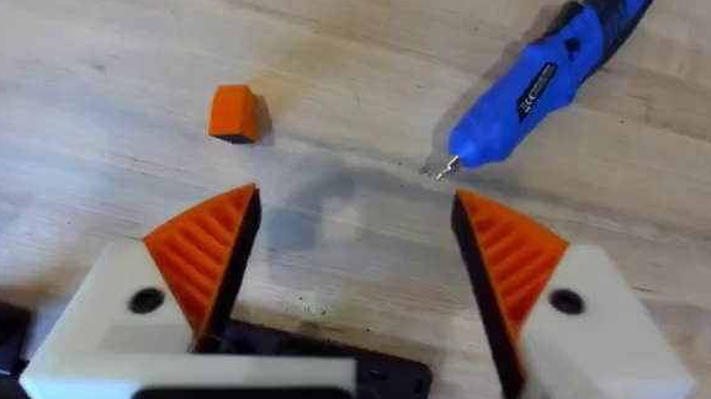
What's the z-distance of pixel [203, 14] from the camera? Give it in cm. ~35.0 cm
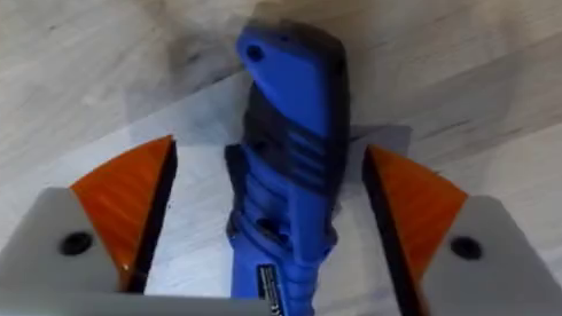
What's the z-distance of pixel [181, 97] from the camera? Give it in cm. ~20.7 cm
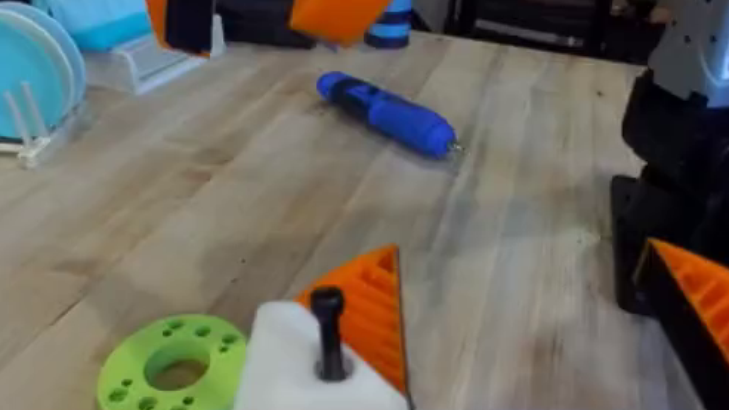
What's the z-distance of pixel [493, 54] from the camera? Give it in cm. ~86.3 cm
